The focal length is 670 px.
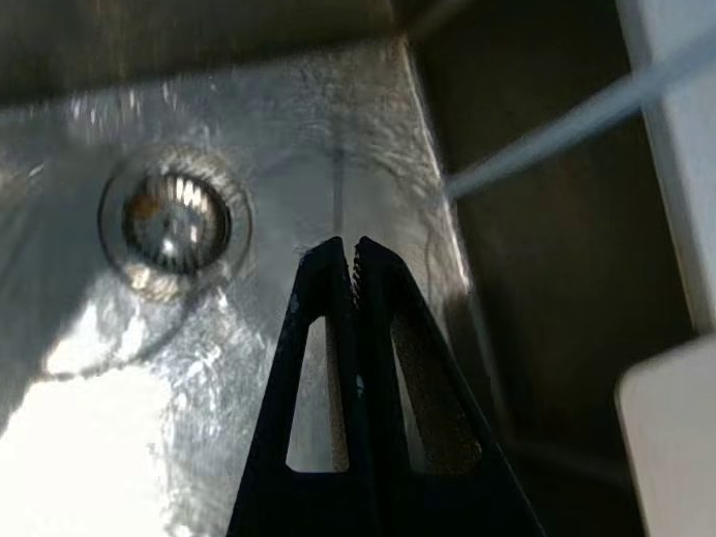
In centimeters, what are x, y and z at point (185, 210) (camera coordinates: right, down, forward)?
(-13.5, -4.5, 51.7)

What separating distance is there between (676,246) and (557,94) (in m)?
0.127

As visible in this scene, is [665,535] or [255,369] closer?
[665,535]

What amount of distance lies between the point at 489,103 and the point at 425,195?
113 mm

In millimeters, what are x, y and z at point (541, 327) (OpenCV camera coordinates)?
(144, 48, 548)

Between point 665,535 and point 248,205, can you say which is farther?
point 248,205

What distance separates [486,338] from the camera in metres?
0.600

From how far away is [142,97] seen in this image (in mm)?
493

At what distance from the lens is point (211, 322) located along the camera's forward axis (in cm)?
51.8

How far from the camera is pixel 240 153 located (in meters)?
0.539

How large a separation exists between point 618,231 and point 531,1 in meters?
0.163

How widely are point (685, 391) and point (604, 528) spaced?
4.11 inches

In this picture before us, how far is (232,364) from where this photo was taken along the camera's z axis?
522mm

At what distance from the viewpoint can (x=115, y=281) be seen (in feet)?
1.600

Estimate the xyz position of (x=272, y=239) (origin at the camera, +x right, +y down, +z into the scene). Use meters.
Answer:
(-0.071, -0.023, 0.548)

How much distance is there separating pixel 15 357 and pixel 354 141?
323 millimetres

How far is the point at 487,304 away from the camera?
0.593 metres

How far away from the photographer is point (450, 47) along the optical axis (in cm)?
53.2

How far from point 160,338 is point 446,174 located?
0.909ft

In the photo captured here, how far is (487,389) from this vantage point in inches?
23.80
